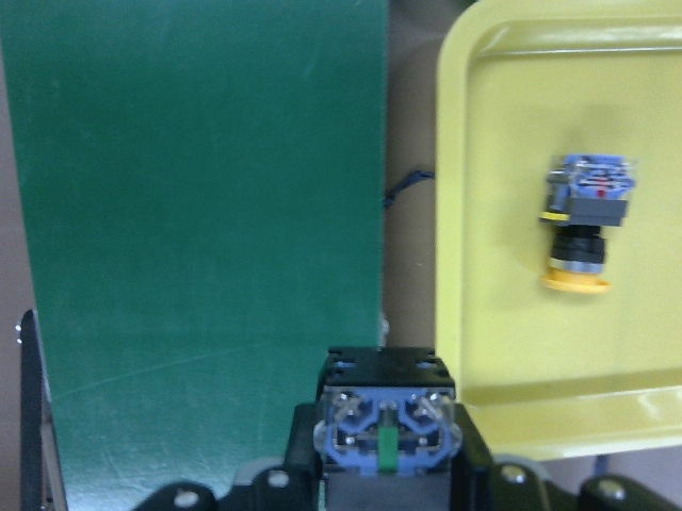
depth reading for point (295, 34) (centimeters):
19
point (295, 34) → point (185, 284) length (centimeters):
11
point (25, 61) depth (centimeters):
19
